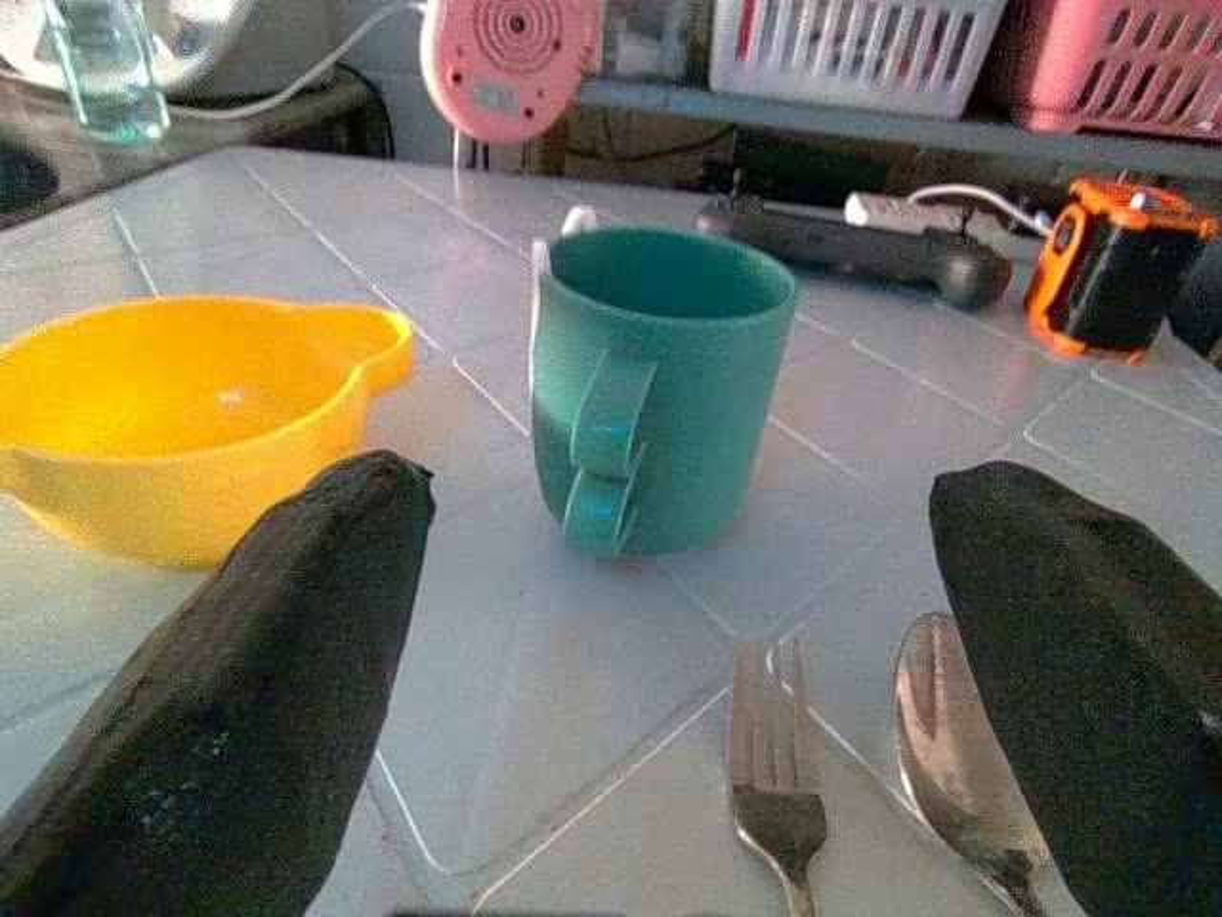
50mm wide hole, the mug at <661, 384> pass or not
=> No
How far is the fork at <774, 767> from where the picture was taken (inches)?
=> It's roughly 7.2in from the lens.
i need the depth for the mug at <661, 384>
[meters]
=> I'd estimate 0.198m.
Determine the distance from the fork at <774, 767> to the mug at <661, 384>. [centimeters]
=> Just about 9.7cm.
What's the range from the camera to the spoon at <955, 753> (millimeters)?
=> The spoon at <955, 753> sits about 180mm away.
